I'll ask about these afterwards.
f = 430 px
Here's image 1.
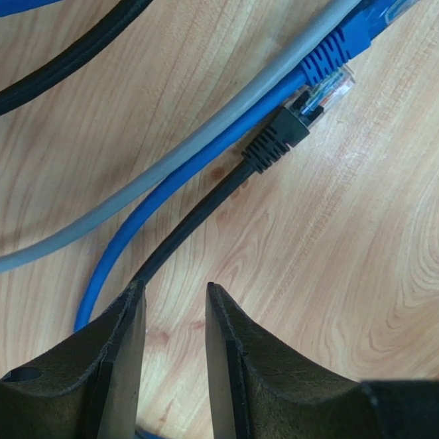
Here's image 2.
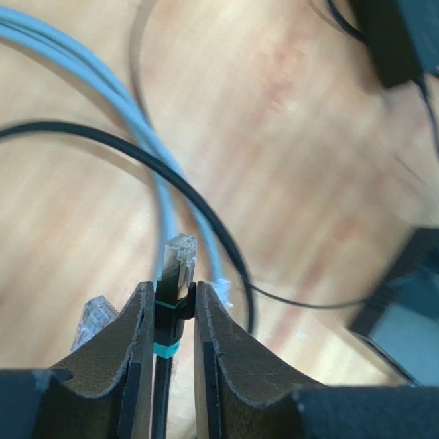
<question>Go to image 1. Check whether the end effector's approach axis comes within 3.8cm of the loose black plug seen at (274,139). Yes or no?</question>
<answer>no</answer>
